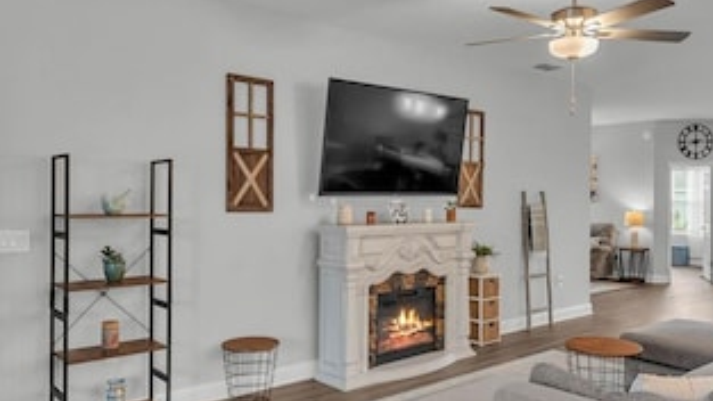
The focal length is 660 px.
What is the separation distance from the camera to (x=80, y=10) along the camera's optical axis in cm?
386

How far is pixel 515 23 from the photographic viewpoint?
16.5 feet

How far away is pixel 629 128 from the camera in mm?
11003

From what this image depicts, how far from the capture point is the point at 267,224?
4710 mm

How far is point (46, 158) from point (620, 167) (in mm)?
9747

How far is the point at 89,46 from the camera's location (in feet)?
12.8

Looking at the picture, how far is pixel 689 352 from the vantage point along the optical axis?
4.15 m

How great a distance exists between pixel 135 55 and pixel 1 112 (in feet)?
2.74

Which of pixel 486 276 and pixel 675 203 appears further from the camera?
pixel 675 203

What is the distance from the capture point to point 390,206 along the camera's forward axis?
5375mm

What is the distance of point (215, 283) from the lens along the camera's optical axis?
4.44 m

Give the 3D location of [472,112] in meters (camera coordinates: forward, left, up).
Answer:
(6.11, -1.10, 0.82)

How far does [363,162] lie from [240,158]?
1.02m

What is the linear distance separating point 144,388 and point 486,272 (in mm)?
3042

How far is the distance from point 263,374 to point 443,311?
1637 millimetres

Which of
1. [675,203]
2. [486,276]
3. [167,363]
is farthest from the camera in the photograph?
[675,203]

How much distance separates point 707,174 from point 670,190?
5.15 ft

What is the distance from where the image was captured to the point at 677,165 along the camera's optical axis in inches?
413

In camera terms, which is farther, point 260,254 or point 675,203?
point 675,203

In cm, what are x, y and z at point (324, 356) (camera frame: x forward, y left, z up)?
(488, 23, -116)

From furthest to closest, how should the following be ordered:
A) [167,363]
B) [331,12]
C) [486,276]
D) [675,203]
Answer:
[675,203] > [486,276] > [331,12] > [167,363]

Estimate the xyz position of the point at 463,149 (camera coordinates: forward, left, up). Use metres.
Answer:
(5.93, -0.98, 0.47)

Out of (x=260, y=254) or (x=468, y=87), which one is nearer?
(x=260, y=254)
